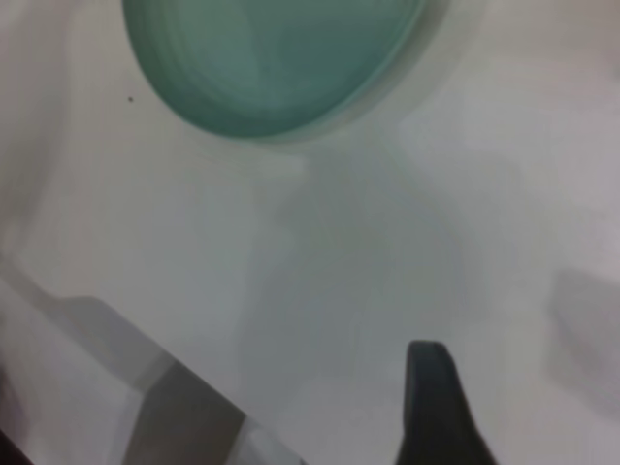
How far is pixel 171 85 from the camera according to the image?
13.64 inches

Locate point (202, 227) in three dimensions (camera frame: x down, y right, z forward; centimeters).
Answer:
(-0.3, -6.5, 35.7)

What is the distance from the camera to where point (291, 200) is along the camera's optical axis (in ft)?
1.062

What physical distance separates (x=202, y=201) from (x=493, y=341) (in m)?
0.185

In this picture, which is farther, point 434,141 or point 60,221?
point 60,221

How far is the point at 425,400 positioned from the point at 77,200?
0.370 metres

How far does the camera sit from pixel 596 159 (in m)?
0.247

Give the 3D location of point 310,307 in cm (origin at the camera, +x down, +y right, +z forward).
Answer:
(4.1, 0.0, 31.9)

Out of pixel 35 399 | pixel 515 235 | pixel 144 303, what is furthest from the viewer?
pixel 35 399

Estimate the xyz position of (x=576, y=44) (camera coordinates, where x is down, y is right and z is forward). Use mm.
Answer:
(-78, 111, 250)

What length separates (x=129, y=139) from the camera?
38.7 cm

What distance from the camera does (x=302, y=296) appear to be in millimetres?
322

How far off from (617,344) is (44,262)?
37.6cm

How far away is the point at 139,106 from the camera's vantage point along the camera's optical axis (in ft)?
1.251

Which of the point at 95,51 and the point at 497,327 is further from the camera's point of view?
the point at 95,51

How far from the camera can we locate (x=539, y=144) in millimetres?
258

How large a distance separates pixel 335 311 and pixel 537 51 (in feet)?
0.510

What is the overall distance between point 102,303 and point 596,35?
1.086 ft

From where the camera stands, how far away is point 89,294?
41.2cm

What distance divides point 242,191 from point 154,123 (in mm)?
82

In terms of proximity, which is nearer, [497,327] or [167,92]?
[497,327]

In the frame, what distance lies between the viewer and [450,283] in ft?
0.915

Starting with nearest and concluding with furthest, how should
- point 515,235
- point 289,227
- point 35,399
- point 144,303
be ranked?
point 515,235 → point 289,227 → point 144,303 → point 35,399
